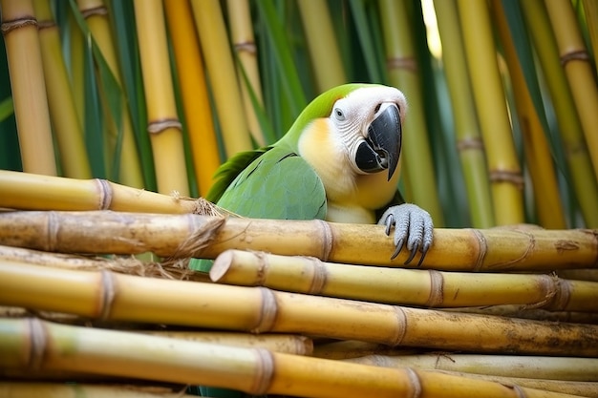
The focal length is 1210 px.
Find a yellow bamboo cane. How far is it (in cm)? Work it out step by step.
Location: (402, 284)
Endpoints: (210, 270), (597, 299)
Size in pixels = √((597 - 210)² + (299 - 270)²) = 388 px
Real size ≈ 41.1 cm
Distance = focal length × real size / size in pixels = 1210 × 41.1 / 388 = 128.2 cm
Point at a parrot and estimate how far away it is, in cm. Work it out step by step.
Location: (329, 175)
Endpoints: (191, 261), (406, 112)
Size in pixels = √((406 - 191)² + (261 - 112)²) = 262 px
Real size ≈ 32.4 cm
Distance = focal length × real size / size in pixels = 1210 × 32.4 / 262 = 149.6 cm
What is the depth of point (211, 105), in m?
1.670
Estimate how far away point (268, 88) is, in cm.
168.8
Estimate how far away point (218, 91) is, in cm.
163.5
